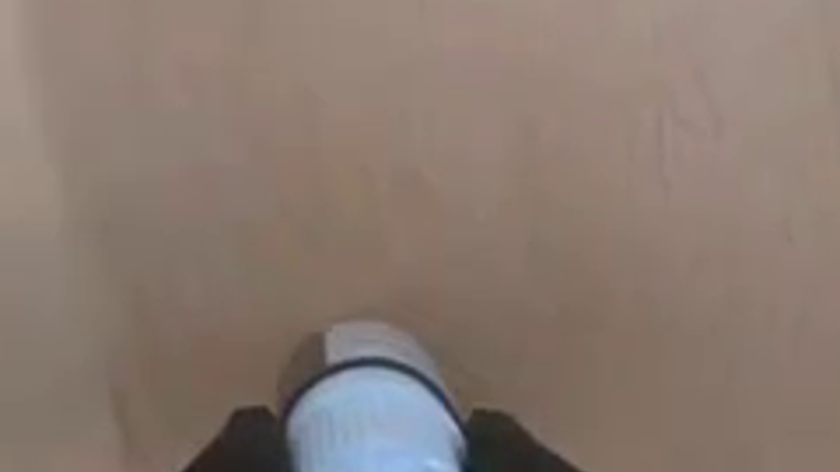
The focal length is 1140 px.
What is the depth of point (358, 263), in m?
0.135
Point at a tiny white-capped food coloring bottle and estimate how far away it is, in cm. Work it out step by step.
Location: (372, 466)
Endpoints: (293, 466), (468, 459)
Span in the image = sqrt((468 - 293)^2 + (466 - 459)^2) = 175 px
True span: about 1.5 cm
Depth = focal length * true span / span in the image = 1140 * 1.5 / 175 = 9.8 cm
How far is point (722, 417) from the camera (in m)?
0.128
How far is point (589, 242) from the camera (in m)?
0.129
